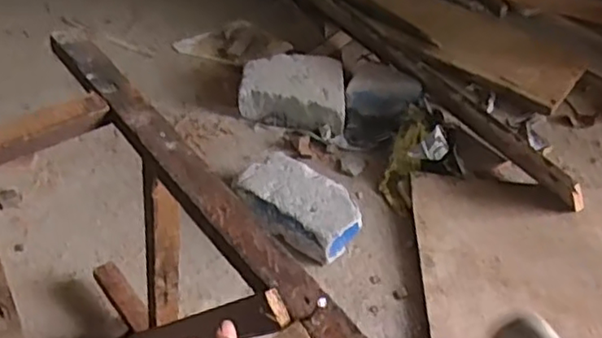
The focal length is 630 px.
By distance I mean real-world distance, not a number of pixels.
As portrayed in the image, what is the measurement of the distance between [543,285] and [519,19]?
735 mm

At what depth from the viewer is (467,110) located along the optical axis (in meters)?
1.104

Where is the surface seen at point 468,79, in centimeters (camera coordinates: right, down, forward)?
(35.0, -18.8, 132.7)

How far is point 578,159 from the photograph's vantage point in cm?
118.9

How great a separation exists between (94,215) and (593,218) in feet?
2.685

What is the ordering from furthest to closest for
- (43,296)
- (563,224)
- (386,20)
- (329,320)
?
(386,20), (563,224), (43,296), (329,320)

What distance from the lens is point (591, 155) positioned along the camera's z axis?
1193mm

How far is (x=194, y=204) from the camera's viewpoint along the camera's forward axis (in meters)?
0.505

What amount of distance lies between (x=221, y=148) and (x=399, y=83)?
0.368 meters

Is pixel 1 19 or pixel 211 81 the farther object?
pixel 1 19

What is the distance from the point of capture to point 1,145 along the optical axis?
0.522 metres

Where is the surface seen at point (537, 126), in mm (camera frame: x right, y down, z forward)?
(463, -84, 1244)

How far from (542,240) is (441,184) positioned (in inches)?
7.08

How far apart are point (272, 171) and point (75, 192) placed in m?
0.341

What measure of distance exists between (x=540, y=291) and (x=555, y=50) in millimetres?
671

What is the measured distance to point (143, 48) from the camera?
135.7 cm

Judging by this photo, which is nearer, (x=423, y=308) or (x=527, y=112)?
(x=423, y=308)

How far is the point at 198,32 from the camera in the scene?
1.441 m

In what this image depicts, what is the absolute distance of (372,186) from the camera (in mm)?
1090

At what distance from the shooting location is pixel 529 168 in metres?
1.076

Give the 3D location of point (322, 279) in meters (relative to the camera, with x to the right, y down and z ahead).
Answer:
(0.032, 0.165, 0.952)

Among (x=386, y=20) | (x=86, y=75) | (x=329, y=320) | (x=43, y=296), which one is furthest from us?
(x=386, y=20)

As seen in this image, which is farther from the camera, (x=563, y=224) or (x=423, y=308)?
(x=563, y=224)
